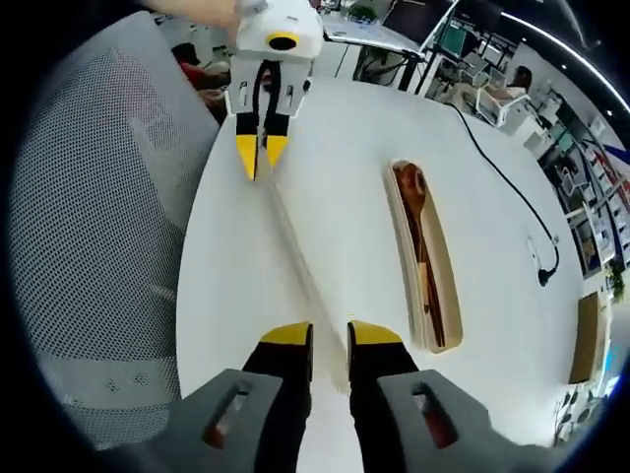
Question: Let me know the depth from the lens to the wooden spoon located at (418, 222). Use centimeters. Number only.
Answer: 22.8

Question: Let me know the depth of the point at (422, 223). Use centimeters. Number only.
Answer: 24.1

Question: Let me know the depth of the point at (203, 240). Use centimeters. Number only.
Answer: 19.9

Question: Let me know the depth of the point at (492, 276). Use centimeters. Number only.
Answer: 23.1

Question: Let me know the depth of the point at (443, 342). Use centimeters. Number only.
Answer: 17.5

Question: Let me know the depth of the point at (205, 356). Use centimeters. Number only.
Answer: 14.6

